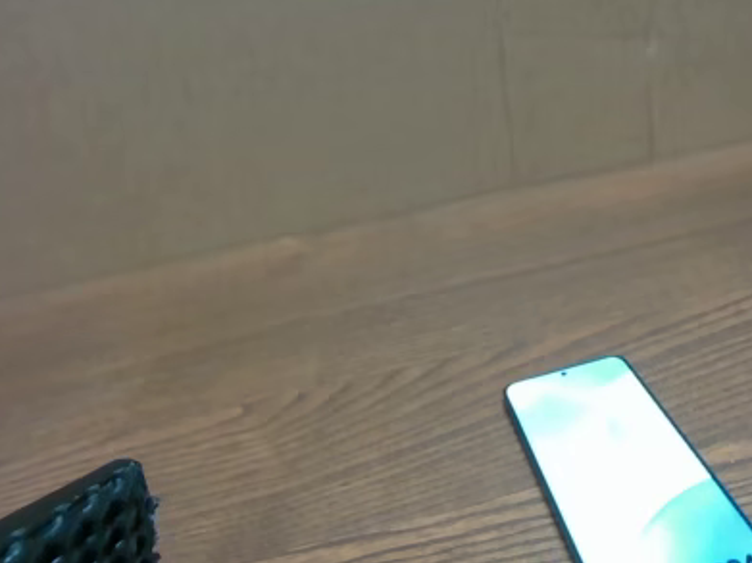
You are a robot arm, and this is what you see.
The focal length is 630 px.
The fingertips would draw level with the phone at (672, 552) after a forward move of 4 in.
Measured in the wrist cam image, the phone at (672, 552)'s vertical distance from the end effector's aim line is 6 in down.
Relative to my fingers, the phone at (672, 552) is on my right.
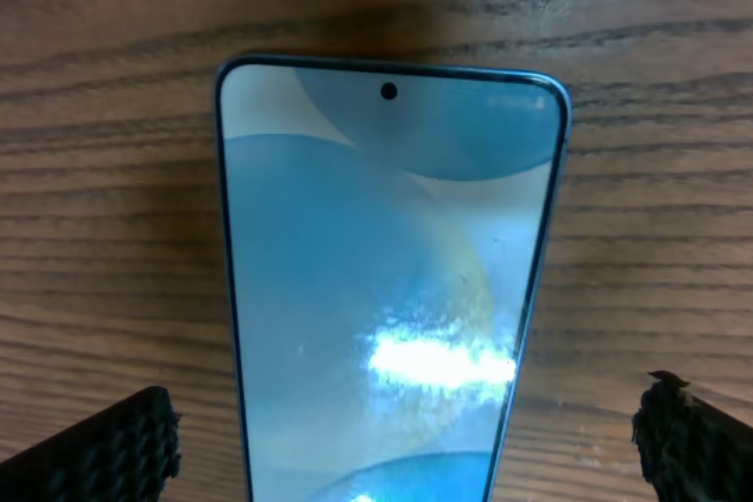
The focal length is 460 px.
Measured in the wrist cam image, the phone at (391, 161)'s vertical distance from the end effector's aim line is 2 in up.
